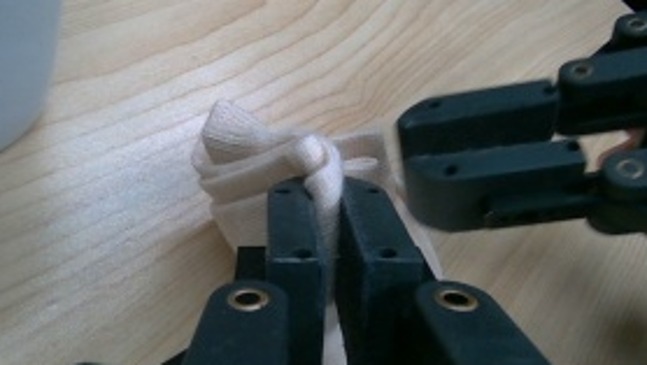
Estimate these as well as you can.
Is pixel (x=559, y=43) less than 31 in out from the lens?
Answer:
Yes
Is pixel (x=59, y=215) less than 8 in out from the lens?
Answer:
Yes
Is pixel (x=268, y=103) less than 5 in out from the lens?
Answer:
No
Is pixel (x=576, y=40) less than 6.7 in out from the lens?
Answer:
No
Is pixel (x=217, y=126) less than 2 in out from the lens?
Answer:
No
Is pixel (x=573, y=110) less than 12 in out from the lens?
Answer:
Yes
